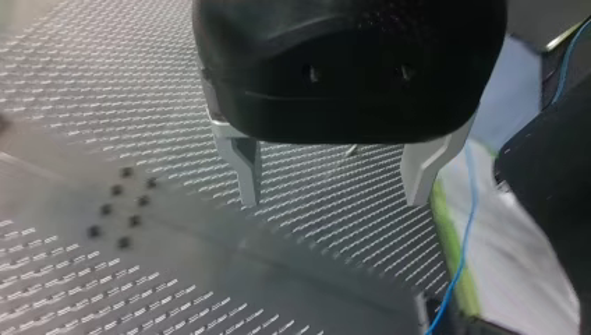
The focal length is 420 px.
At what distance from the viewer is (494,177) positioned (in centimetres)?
112.5

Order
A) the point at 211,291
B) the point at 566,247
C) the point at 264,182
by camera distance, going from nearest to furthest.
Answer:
1. the point at 211,291
2. the point at 264,182
3. the point at 566,247

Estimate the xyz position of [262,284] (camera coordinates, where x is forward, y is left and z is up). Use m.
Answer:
(0.492, 0.044, -0.120)

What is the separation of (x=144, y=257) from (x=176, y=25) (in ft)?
1.594

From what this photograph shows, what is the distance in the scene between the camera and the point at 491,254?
0.839 metres

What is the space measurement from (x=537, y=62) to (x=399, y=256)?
3.836 feet

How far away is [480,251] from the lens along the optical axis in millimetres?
821

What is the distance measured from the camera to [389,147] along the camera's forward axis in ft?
2.957

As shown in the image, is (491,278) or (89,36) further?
(491,278)

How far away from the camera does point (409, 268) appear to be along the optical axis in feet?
2.171

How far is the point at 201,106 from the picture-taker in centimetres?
64.5

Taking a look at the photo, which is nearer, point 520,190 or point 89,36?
point 89,36

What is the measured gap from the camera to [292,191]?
0.631 meters

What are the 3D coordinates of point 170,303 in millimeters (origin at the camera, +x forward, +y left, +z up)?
(417, 127, -121)

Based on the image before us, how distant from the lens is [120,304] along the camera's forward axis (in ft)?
1.281

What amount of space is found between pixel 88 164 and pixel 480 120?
119.4cm

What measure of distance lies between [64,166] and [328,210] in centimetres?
35.9

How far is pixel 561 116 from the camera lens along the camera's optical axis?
1.057 meters

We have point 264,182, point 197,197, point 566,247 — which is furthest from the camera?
point 566,247

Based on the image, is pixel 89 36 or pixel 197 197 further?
pixel 89 36

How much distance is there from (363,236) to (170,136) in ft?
1.044

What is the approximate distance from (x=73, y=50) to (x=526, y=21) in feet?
4.928

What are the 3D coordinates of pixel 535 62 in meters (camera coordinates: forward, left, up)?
(1.470, -0.815, 0.410)
